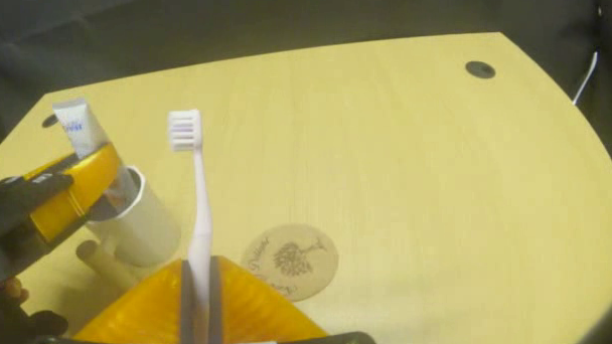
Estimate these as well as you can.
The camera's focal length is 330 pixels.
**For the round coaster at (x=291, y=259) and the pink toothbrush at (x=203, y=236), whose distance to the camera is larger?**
the round coaster

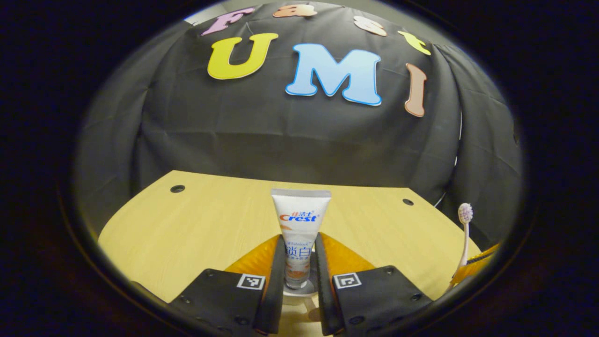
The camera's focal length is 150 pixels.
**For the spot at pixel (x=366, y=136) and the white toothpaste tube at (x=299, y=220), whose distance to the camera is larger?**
the spot at pixel (x=366, y=136)

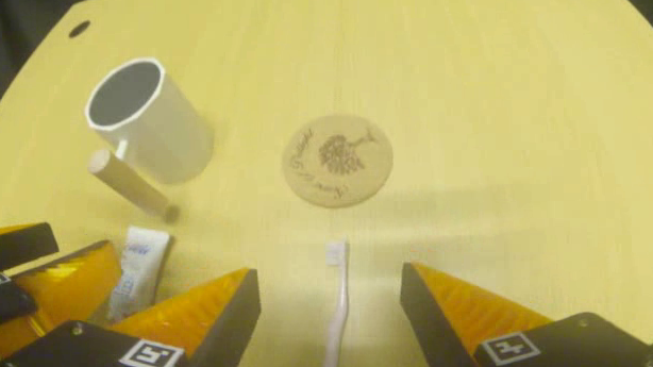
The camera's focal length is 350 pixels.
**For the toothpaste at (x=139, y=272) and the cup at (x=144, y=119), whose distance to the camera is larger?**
the toothpaste

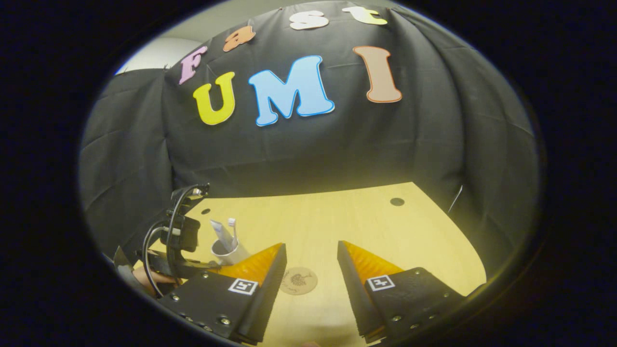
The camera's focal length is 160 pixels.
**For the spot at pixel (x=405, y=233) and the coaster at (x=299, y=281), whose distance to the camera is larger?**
the spot at pixel (x=405, y=233)

